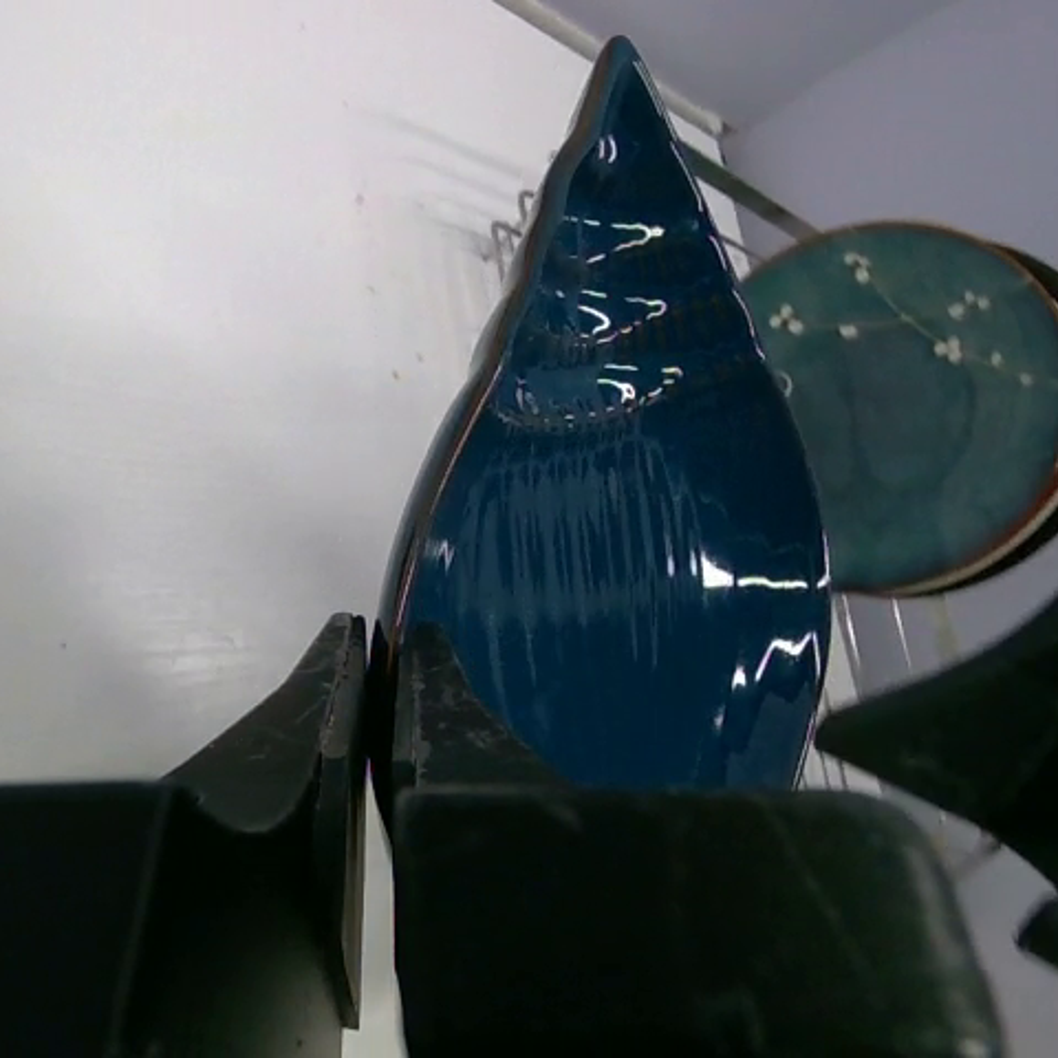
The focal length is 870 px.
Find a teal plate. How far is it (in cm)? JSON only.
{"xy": [931, 369], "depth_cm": 47.7}
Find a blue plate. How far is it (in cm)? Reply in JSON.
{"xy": [611, 545], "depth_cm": 17.5}
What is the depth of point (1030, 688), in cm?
26.4
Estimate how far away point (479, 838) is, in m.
0.034
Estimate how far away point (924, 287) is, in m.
0.478
